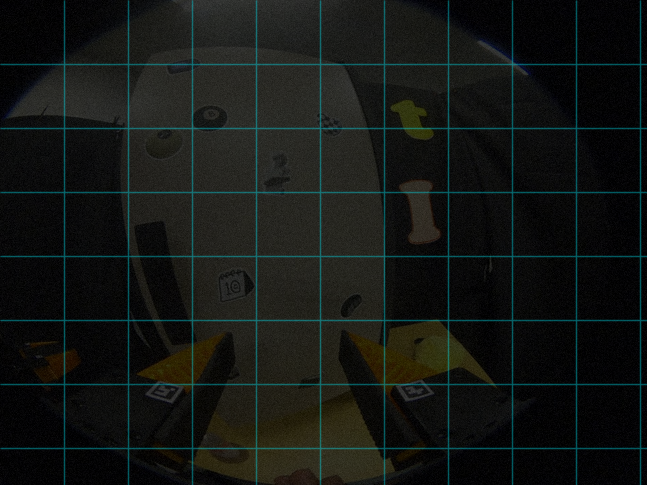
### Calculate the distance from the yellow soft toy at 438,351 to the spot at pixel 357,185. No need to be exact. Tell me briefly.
61 cm

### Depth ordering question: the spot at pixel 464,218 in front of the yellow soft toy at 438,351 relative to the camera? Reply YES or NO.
NO

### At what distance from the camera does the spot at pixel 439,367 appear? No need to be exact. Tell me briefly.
I'd say 49 cm.

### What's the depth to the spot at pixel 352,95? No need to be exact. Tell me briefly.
Depth: 30 cm.

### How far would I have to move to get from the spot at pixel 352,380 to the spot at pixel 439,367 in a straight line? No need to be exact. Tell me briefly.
Around 62 cm.

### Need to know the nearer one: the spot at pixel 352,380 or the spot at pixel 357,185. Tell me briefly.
The spot at pixel 352,380 is closer.

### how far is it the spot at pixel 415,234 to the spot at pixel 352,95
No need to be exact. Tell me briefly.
~74 cm

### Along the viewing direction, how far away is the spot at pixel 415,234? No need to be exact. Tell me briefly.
Close to 90 cm.

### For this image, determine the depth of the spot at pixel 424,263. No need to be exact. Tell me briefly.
It's roughly 92 cm from the lens.

